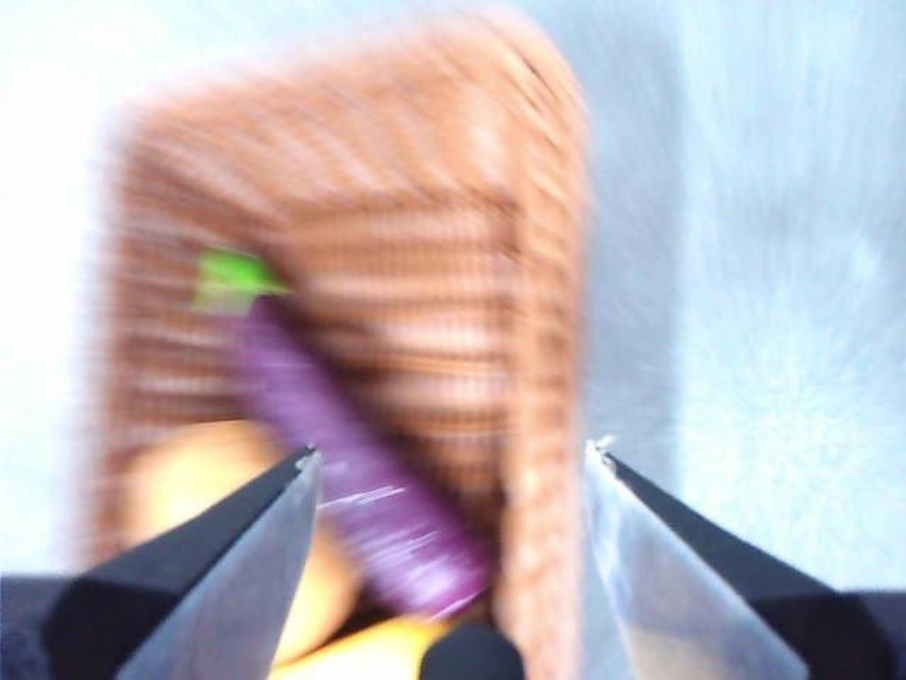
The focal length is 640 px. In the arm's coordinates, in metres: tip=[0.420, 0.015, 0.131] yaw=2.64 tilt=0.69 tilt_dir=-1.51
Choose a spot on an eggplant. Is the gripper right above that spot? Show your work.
Eggplant: pixel (361, 475)
Spot straight below the gripper: (537, 463)
Offset right in the picture ≈ -0.063 m
Offset up in the picture ≈ -0.004 m
Picture right, in the arm's axes = (cos(yaw), sin(yaw)) = (cos(2.64), sin(2.64)) = (-0.877, 0.481)
Picture up, in the arm's axes = (-sin(yaw), cos(yaw)) = (-0.481, -0.877)
Move = offset right × picture right + offset up × picture up = -0.063 × (-0.877, 0.481) + (-0.004) × (-0.481, -0.877) = (0.057, -0.027) m
Target = tip + move = (0.420, 0.015) + (0.057, -0.027) = (0.477, -0.012) m
Length of the move = √(0.057² + (-0.027)²) = 0.063 m
Lined up (within 0.02 m)? 0.063 ≥ 0.02, so no
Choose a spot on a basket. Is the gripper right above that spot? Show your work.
Basket: pixel (545, 284)
Spot straight below the gripper: (537, 463)
Offset right in the picture ≈ 0.007 m
Offset up in the picture ≈ 0.050 m
Picture right, in the arm's axes = (cos(yaw), sin(yaw)) = (cos(2.64), sin(2.64)) = (-0.877, 0.481)
Picture up, in the arm's axes = (-sin(yaw), cos(yaw)) = (-0.481, -0.877)
Move = offset right × picture right + offset up × picture up = 0.007 × (-0.877, 0.481) + 0.050 × (-0.481, -0.877) = (-0.030, -0.040) m
Target = tip + move = (0.420, 0.015) + (-0.030, -0.040) = (0.390, -0.025) m
Length of the move = √((-0.030)² + (-0.040)²) = 0.050 m
Lined up (within 0.02 m)? 0.050 ≥ 0.02, so no
